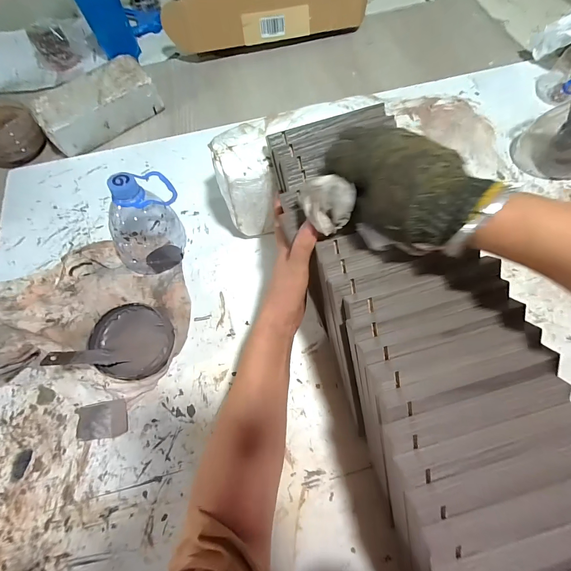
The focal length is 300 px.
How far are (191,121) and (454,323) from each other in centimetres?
58.5

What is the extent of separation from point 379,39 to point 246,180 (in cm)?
55.9

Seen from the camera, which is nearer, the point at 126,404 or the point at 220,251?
the point at 126,404

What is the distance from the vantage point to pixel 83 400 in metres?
0.376

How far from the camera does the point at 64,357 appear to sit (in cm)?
33.6

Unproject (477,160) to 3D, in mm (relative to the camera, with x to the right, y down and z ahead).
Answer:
(329, -213, 508)

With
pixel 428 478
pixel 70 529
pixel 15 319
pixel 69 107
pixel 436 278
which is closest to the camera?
pixel 428 478

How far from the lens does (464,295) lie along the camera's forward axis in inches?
10.17

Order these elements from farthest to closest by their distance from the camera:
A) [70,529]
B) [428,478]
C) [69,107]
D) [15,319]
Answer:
[69,107] > [15,319] > [70,529] > [428,478]

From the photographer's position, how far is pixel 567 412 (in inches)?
8.78

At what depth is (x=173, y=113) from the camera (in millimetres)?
588

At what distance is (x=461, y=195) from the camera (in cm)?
21.0

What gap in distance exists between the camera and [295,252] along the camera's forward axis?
0.290m

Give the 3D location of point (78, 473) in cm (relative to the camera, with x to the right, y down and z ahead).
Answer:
(-24.2, 22.0, 34.7)

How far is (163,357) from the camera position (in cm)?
36.6

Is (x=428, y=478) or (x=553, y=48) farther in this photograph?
(x=553, y=48)

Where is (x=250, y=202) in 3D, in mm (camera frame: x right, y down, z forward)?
(-47, -110, 394)

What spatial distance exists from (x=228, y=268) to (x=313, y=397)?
218 mm

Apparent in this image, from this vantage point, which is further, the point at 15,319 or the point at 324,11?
the point at 324,11

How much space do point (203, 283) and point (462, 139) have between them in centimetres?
51.7

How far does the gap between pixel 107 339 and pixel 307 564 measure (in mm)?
339

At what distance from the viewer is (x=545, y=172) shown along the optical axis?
0.495 metres

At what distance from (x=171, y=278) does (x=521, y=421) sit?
1.379 feet
